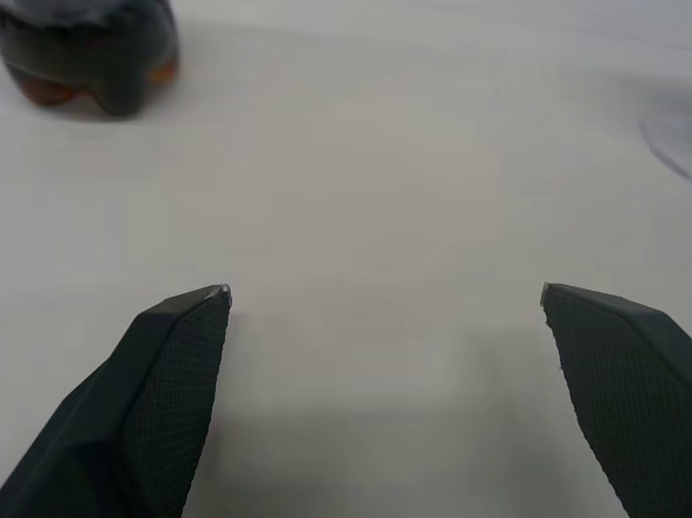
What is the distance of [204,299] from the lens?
3.32 inches

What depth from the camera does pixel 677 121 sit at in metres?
0.224

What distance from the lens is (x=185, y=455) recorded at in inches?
2.90

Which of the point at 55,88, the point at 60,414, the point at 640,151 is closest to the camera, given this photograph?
the point at 60,414

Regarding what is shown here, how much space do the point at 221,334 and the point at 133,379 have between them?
24 mm

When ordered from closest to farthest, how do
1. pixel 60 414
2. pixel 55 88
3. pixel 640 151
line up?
pixel 60 414 < pixel 55 88 < pixel 640 151

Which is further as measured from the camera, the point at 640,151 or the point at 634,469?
the point at 640,151

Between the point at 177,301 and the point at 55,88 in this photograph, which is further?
the point at 55,88

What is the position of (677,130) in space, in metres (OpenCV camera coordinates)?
(0.159, -0.062, 0.219)

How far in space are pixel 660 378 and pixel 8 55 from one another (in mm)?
181

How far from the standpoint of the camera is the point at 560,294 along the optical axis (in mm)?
95

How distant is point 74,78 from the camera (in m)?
0.141

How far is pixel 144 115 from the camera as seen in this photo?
15.7 cm

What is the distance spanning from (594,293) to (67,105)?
0.541ft

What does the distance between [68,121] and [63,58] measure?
20mm

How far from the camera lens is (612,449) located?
0.075 m

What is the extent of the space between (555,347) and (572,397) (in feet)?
0.043

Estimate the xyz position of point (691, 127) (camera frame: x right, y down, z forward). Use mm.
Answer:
(169, -65, 223)

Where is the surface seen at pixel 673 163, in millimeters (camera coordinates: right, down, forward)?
(144, -42, 200)

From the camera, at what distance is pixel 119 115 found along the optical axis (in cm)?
15.5

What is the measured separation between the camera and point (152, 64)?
0.151 meters

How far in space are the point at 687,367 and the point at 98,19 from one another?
158mm
